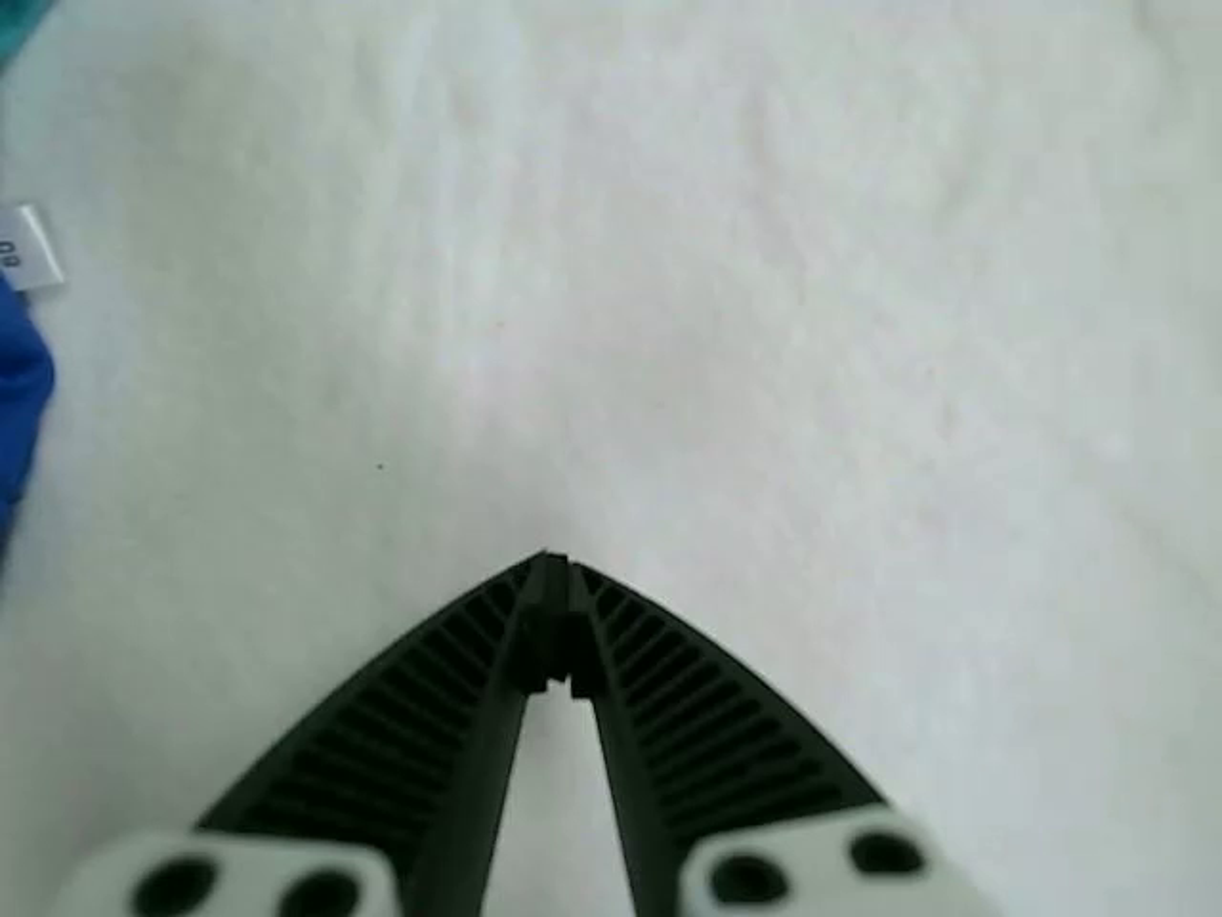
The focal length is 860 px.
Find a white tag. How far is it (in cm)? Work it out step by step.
Location: (27, 256)
Edges: (10, 208), (37, 287)
Span in pixels = √((37 − 10)² + (287 − 208)²) = 83 px
True span ≈ 1.3 cm
Depth = focal length × true span / span in pixels = 860 × 1.3 / 83 = 13.5 cm
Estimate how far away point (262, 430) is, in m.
0.146
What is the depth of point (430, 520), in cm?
14.1
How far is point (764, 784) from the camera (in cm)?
8.5
